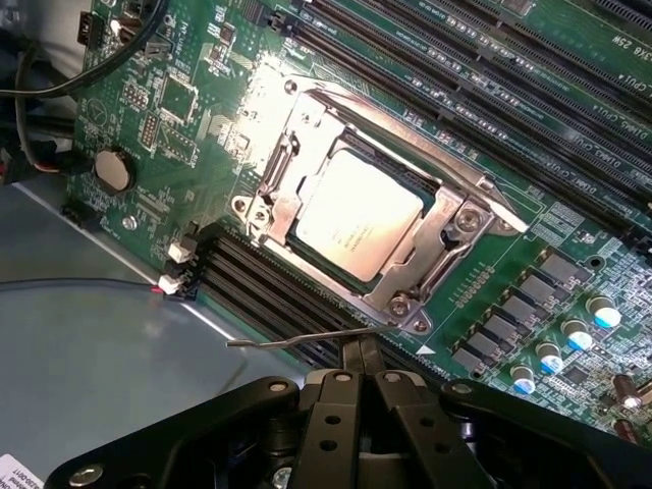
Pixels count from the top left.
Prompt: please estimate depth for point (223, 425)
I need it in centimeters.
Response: I'd estimate 8.9 cm.

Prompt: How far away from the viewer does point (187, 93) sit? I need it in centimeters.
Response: Looks like 16.9 cm.

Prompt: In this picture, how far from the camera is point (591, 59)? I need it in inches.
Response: 4.6 in or so.

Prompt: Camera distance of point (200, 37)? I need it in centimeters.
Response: 15.8 cm.

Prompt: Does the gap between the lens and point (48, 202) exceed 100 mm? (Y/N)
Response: Y

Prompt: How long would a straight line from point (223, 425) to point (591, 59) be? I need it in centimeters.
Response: Estimated: 14.2 cm.

